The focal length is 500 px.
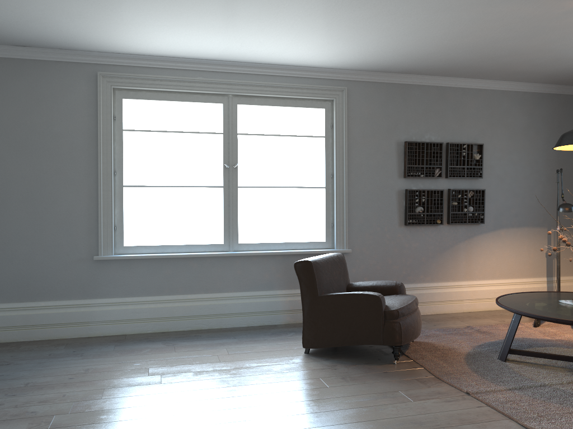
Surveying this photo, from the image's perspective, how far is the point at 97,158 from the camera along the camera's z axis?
483 centimetres

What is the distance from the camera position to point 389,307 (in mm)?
3889

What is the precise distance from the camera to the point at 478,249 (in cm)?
591

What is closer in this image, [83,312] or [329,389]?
[329,389]

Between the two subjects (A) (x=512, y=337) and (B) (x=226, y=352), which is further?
(B) (x=226, y=352)

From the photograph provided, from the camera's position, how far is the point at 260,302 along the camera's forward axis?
520 cm

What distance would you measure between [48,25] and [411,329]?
384cm

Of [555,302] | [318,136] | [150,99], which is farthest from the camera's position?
[318,136]

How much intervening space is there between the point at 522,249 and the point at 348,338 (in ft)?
10.6

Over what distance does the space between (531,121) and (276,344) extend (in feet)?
13.8

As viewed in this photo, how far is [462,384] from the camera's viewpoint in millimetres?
3386

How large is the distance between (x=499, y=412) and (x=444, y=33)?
3.07 m

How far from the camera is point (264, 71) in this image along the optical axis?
5230 millimetres

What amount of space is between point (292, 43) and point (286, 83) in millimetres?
754

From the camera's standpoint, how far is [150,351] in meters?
4.27

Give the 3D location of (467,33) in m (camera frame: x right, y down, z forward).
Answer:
(1.57, -1.55, 4.30)

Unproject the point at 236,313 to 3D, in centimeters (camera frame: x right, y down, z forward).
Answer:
(-52, 105, 513)

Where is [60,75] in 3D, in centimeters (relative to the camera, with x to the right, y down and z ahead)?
(-216, -130, 475)

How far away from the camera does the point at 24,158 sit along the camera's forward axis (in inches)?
184

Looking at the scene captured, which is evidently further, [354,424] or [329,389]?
[329,389]

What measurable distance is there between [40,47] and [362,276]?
3.97 meters

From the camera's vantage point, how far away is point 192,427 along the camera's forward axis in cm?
276

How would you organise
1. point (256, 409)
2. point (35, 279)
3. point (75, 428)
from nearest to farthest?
point (75, 428) < point (256, 409) < point (35, 279)
